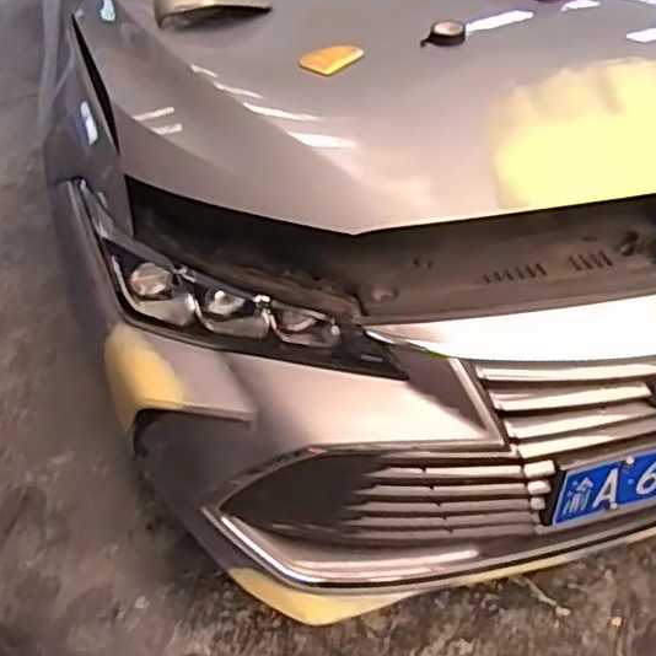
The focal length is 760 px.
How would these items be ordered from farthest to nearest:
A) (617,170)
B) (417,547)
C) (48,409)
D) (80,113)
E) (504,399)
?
(48,409) > (80,113) > (417,547) > (504,399) > (617,170)

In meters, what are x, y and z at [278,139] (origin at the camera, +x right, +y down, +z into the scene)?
(-0.073, -0.277, 1.113)

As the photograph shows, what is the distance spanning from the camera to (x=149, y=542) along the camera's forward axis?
178.1 centimetres

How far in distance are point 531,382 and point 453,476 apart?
7.52 inches

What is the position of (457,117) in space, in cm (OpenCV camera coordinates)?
(18.7, -30.4, 108.1)

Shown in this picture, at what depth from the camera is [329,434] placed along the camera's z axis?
1.15m

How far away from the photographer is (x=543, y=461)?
3.889 feet

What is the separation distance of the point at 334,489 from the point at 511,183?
558mm

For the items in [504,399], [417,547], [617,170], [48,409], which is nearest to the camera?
[617,170]

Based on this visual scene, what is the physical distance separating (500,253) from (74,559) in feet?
3.94

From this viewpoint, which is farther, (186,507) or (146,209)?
(186,507)

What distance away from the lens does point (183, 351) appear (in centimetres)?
122.5

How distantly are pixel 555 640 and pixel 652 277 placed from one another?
810mm

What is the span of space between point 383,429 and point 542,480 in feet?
0.96

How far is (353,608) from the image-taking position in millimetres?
1396

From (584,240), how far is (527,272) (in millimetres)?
131

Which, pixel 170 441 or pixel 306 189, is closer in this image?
pixel 306 189

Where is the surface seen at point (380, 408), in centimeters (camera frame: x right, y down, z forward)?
(7.9, 12.1, 114.8)

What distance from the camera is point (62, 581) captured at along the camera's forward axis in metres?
1.73

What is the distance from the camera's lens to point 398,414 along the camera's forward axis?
1135 millimetres

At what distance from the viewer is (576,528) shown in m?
1.33

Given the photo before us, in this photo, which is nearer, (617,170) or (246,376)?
(617,170)

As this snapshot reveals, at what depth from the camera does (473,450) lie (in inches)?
44.67
